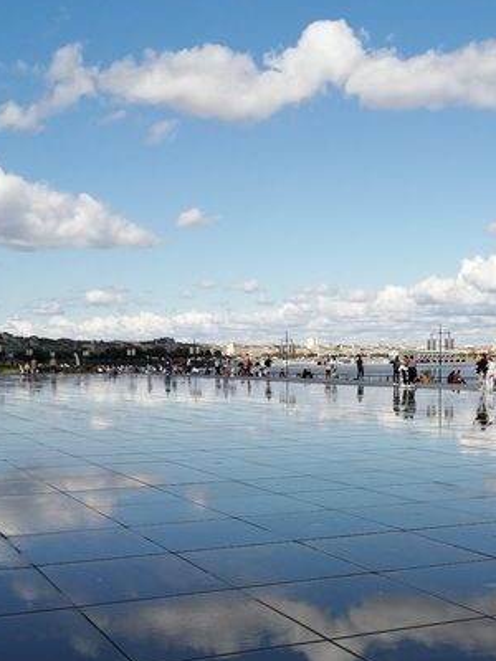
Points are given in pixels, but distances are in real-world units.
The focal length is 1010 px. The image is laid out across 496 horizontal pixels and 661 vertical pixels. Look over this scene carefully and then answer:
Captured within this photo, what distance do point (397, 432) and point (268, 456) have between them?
5868 millimetres

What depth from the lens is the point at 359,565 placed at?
26.8 feet

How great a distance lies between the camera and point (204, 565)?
827 cm

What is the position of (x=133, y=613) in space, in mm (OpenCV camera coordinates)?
(-794, 1946, 6851)

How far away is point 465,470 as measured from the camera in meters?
14.5

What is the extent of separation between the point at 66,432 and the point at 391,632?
53.5 feet

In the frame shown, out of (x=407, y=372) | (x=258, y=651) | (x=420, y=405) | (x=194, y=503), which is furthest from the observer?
(x=407, y=372)

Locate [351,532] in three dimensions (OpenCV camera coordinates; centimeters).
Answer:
(100, 198, 968)

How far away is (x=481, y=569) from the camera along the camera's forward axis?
7.99m

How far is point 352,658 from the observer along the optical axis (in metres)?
5.74

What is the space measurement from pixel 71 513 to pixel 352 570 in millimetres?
4074

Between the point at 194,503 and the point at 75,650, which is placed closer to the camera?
the point at 75,650

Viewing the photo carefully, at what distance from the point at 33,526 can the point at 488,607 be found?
5.12 m

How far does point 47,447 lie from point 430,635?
13.0 metres

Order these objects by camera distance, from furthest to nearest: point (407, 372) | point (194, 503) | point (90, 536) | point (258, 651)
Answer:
point (407, 372), point (194, 503), point (90, 536), point (258, 651)

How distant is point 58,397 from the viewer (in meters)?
39.7

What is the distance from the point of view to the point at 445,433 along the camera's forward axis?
2114 cm

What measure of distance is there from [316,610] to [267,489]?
587 centimetres

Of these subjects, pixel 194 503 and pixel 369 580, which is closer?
pixel 369 580

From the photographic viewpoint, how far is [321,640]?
613 centimetres

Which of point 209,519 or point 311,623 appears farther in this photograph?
point 209,519

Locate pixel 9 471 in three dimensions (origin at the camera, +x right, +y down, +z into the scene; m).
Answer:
(-3.40, 2.04, 14.66)

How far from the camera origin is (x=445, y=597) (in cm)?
712
